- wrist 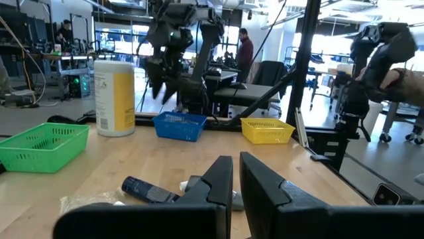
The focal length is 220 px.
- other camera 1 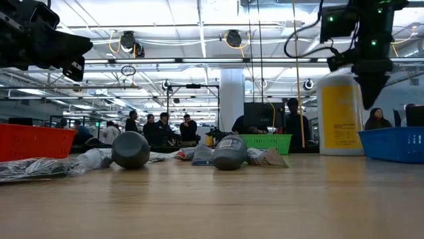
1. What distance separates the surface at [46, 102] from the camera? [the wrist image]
From the lens, the surface at [46, 102] is about 135.2 in away.
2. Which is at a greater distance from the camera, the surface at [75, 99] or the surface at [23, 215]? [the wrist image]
Depth comparison of the surface at [75, 99] and the surface at [23, 215]: the farther is the surface at [75, 99].
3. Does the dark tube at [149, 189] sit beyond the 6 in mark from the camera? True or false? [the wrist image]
True.
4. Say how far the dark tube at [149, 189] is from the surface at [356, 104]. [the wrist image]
In the real scene, the dark tube at [149, 189] and the surface at [356, 104] are separated by 28.7 in, point to point.
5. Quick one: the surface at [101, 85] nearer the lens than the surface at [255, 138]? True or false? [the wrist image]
True.
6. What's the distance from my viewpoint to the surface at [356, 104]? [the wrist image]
Relative to the camera, the surface at [356, 104] sits at a depth of 29.0 in.
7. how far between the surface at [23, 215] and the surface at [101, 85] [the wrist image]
Going straight from the surface at [23, 215] to the surface at [101, 85] covers 13.5 in.
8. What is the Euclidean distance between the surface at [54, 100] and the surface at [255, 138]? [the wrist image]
A string stretched from the surface at [54, 100] to the surface at [255, 138] would measure 160.3 in.
